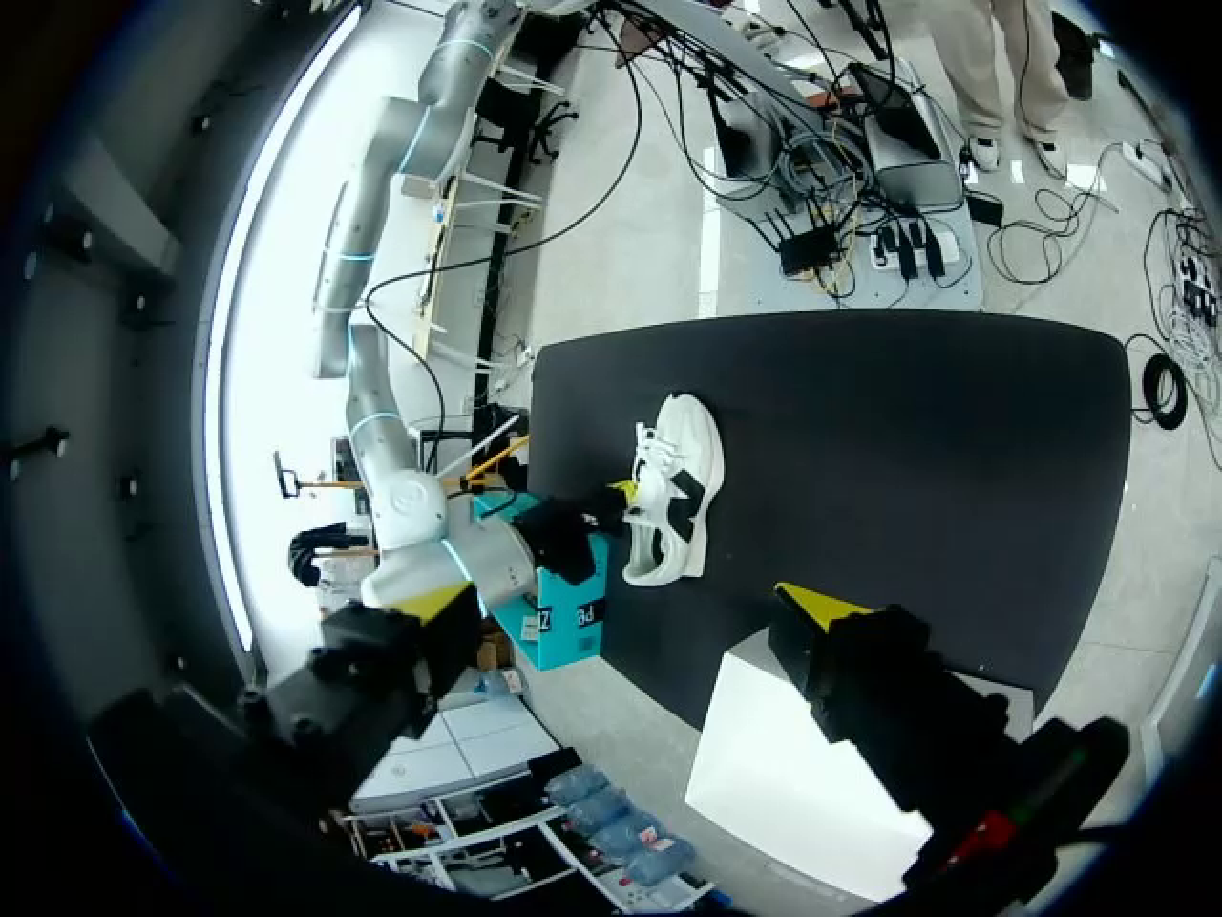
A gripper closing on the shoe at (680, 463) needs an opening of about 0.110 m.
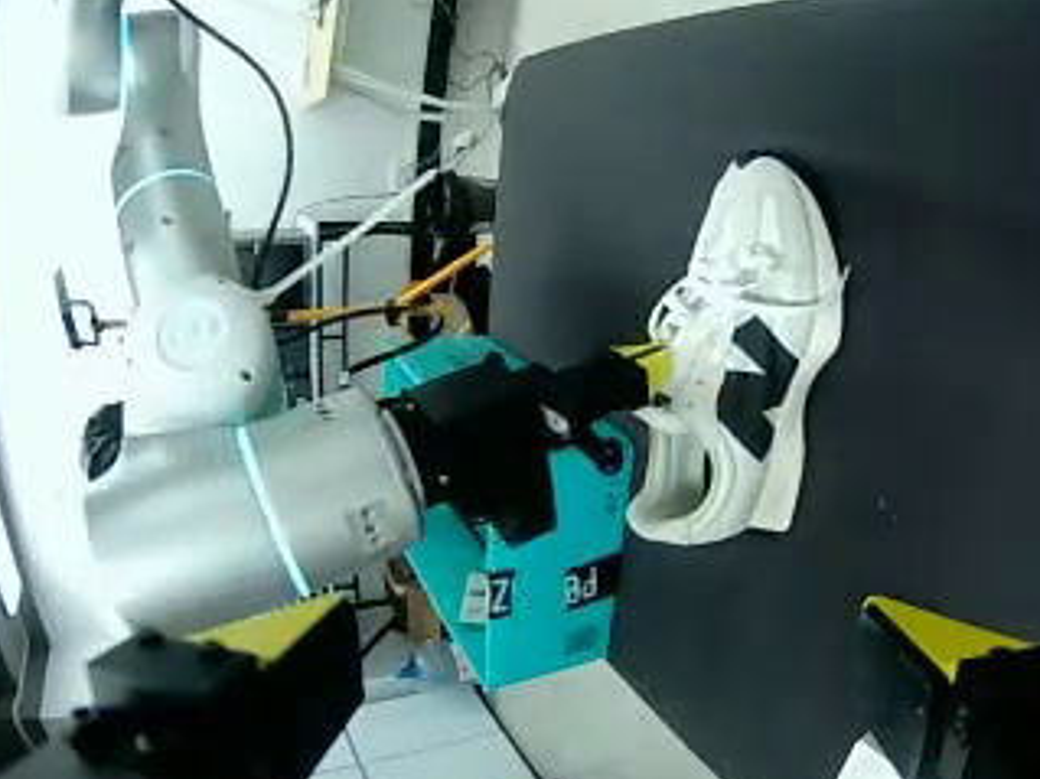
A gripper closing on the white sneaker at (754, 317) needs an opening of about 0.118 m.
